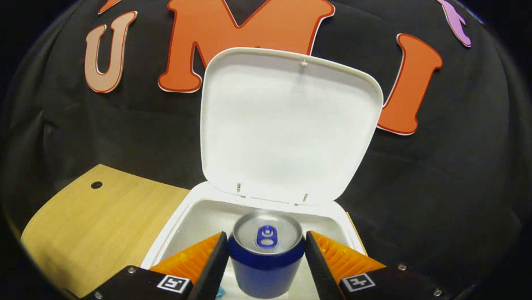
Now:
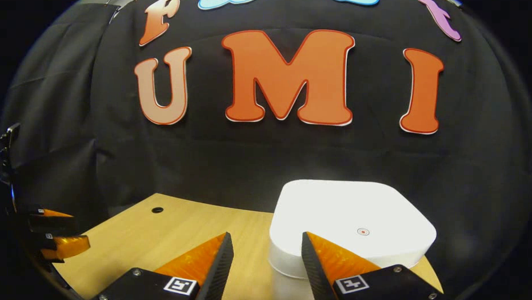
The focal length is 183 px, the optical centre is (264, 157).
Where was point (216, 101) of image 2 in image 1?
[153, 69]
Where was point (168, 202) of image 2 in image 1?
[107, 176]
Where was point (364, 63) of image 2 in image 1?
[342, 37]
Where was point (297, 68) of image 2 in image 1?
[249, 32]
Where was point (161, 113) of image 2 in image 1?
[100, 80]
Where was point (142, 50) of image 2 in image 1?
[98, 18]
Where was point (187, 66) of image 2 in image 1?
[128, 30]
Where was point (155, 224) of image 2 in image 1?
[94, 201]
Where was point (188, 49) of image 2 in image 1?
[134, 13]
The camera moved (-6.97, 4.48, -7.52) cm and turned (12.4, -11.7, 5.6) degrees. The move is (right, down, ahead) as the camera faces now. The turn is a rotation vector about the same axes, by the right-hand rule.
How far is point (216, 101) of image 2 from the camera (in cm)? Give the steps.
Match in image 1: (153, 69)
Lens distortion: too large to triangulate
Depth by eye ~ 47.8 cm
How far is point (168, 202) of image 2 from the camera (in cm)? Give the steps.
Match in image 1: (107, 176)
Lens distortion: too large to triangulate
Depth by eye ~ 66.4 cm
